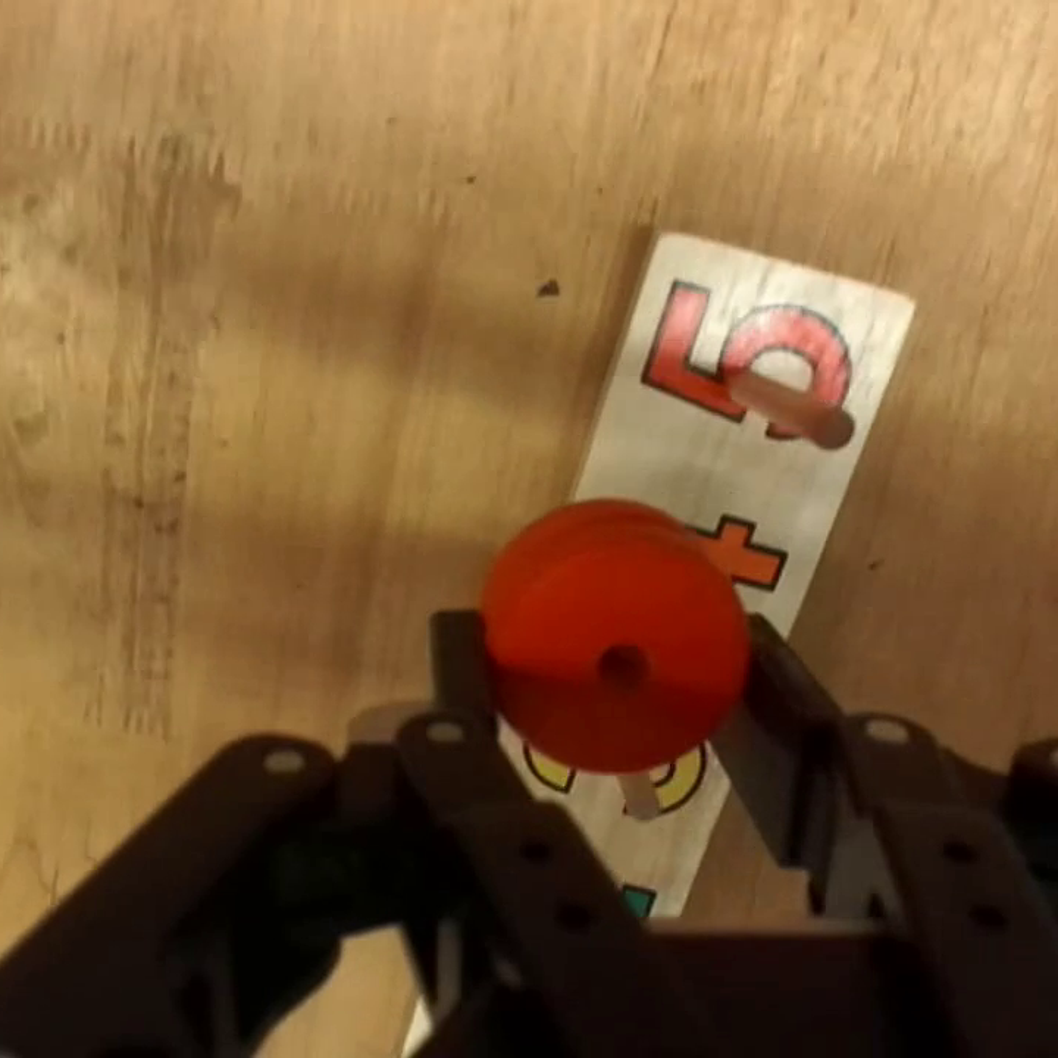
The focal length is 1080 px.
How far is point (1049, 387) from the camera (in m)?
0.228
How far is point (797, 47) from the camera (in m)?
0.213
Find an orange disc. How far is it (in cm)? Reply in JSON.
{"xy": [614, 638], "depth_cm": 14.8}
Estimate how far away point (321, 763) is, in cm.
11.9
